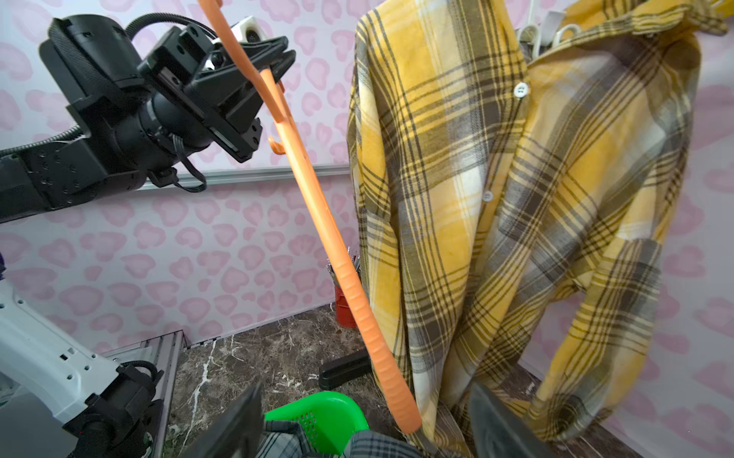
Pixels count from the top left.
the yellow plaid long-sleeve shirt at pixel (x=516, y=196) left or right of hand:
Right
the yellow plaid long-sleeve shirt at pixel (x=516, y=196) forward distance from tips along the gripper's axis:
0.217 m
